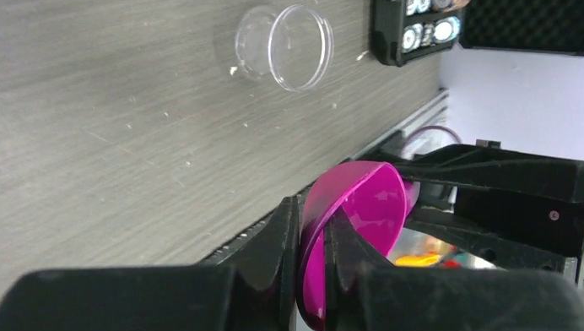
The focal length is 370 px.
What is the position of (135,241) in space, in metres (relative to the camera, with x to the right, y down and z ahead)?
(-0.147, 0.071, 0.355)

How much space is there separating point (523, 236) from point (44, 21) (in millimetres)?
347

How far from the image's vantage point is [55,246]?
0.996 ft

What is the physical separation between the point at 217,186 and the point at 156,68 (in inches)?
5.58

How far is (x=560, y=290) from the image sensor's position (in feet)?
0.103

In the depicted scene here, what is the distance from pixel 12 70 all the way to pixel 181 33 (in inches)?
5.01

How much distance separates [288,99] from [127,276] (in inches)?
16.62

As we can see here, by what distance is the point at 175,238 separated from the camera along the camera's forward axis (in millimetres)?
388

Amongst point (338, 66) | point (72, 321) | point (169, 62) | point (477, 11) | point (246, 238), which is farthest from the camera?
point (477, 11)

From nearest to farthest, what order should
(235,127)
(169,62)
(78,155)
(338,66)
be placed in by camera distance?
(78,155) → (169,62) → (235,127) → (338,66)

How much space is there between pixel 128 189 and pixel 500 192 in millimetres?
302

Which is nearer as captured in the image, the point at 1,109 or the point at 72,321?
the point at 72,321

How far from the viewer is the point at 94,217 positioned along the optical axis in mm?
319

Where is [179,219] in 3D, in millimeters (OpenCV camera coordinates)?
(-115, 56, 383)

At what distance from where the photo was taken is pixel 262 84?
41.1 centimetres

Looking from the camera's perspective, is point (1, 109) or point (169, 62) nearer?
point (1, 109)

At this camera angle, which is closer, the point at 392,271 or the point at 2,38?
the point at 392,271

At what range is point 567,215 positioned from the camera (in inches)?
7.87

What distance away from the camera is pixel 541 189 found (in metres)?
0.200

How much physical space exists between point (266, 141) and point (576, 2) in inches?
20.96

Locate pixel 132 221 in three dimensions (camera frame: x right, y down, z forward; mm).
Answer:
(-147, 52, 346)

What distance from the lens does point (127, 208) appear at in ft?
1.109

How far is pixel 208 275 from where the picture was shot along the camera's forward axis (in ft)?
0.111
